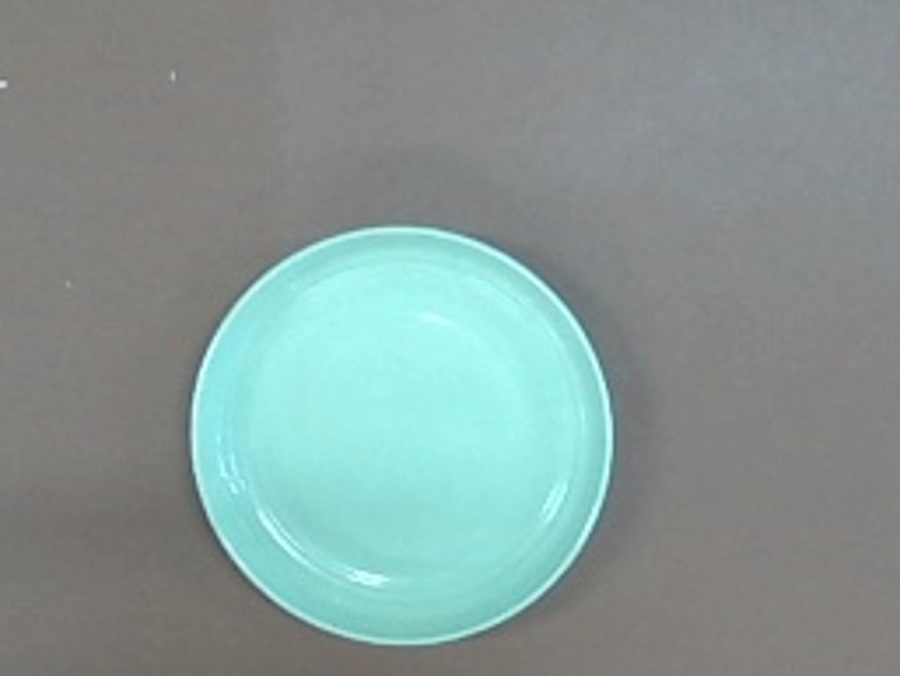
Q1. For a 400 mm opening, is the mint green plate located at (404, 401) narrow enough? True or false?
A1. True

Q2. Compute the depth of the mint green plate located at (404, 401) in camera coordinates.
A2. Roughly 25.8 in

